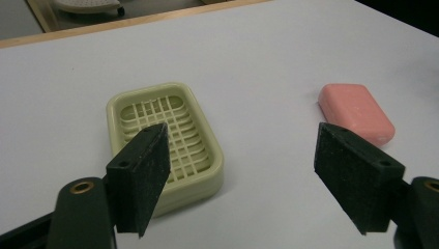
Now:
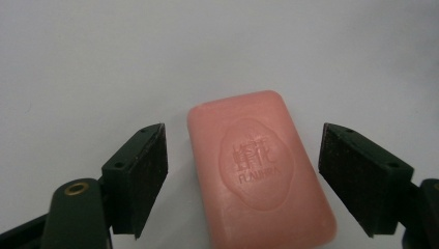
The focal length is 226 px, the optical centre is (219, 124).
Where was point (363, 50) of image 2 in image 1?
[400, 84]
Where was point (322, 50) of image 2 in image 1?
[377, 80]
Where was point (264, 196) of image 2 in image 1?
[364, 115]
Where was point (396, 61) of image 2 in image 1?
[418, 92]
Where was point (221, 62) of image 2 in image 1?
[324, 76]
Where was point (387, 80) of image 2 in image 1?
[414, 98]
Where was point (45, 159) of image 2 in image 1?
[245, 98]
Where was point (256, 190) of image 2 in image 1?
[360, 113]
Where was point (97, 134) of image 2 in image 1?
[268, 93]
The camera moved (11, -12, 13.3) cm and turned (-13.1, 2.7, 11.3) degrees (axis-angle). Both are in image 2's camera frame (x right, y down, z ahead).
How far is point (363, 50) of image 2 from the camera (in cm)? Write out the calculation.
Match in image 1: (400, 84)
Lens distortion: small
With the camera's turn undone = (400, 84) rotated by (13.1, -2.7, -11.3) degrees = (381, -6)
Parallax in y = -6 - 50 = -56 px
Pixels from centre = -6 - 124 = -130 px
Depth = (focal length * move down - pixels from centre * move ahead) / parallax = (226 * (-12) - (-130) * 13.3) / (-56) = (-2712 - (-1729)) / (-56) = -983 / (-56) = 17.6 cm
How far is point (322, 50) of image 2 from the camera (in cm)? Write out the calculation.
Match in image 1: (377, 80)
Lens distortion: small
With the camera's turn undone = (377, 80) rotated by (13.1, -2.7, -11.3) degrees = (358, -7)
Parallax in y = -7 - 50 = -57 px
Pixels from centre = -7 - 124 = -131 px
Depth = (focal length * move down - pixels from centre * move ahead) / parallax = (226 * (-12) - (-131) * 13.3) / (-57) = (-2712 - (-1742.3)) / (-57) = -969.7 / (-57) = 17.0 cm
